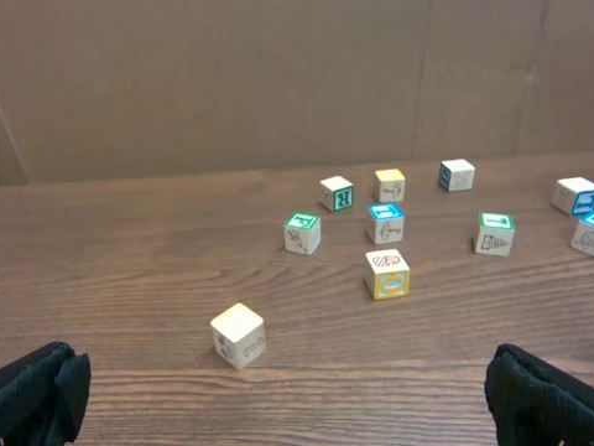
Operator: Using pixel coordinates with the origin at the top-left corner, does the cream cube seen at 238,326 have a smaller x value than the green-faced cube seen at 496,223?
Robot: yes
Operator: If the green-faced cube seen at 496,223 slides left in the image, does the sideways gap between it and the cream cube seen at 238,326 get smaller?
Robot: yes
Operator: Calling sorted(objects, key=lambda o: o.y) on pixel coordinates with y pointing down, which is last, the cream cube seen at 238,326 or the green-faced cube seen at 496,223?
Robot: the cream cube
